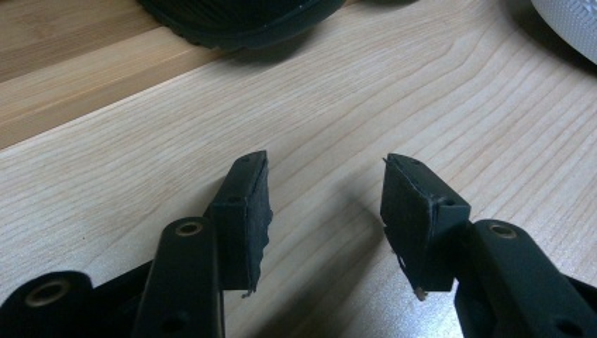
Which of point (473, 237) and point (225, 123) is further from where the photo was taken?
point (225, 123)

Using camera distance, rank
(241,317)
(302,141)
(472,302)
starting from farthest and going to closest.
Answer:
(302,141) → (241,317) → (472,302)

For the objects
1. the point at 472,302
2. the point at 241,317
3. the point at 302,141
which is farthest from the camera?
the point at 302,141

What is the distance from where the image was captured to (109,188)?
0.354ft

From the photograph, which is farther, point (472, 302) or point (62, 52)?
point (62, 52)

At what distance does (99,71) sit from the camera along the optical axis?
0.393ft

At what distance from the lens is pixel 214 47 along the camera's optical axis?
124 mm

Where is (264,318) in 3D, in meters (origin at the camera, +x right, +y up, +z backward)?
(-0.011, -0.046, -0.093)

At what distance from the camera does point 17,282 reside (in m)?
0.092

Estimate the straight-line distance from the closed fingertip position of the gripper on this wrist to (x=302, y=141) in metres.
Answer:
0.023

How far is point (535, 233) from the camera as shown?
4.49 inches

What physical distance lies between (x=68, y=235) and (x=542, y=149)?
0.188 metres

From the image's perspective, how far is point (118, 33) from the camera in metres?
0.137

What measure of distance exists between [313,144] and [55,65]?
106 millimetres

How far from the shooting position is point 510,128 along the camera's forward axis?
0.137m

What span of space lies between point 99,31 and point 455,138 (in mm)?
165

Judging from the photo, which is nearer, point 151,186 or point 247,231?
point 247,231

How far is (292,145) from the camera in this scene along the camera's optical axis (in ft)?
0.402

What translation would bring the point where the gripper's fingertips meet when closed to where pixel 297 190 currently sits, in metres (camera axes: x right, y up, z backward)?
(-0.010, -0.001, 0.000)

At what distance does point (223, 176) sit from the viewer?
114 millimetres

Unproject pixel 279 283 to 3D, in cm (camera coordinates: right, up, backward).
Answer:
(-0.6, -3.7, -9.8)

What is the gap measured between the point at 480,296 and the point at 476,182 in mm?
72

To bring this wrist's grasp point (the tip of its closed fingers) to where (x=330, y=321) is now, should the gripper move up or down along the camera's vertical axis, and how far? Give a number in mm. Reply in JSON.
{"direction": "down", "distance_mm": 40}

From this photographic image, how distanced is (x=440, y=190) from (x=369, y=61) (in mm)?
96

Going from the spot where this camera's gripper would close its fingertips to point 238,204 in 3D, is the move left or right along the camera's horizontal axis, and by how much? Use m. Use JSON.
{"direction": "left", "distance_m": 0.023}

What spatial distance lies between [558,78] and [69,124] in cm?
22.8

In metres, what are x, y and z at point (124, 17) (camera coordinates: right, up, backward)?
(-0.081, 0.071, -0.141)
